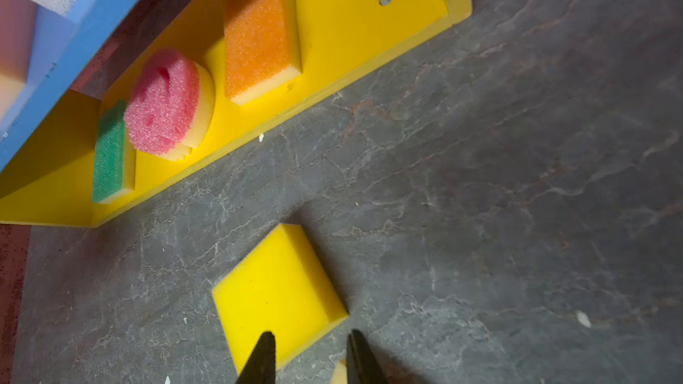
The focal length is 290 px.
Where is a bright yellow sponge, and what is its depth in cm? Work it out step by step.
Pixel: (276, 294)
Endpoints: (246, 256), (298, 354)
Apparent span = √((298 − 246)² + (354 − 256)²) = 111 px
Physical span ≈ 7.1 cm
Distance from the camera = focal length × physical span ÷ apparent span = 290 × 7.1 ÷ 111 = 18.5 cm
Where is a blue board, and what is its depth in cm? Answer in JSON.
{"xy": [70, 37], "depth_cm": 14.3}
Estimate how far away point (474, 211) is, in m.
0.157
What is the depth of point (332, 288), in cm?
19.3
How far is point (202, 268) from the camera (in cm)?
27.7
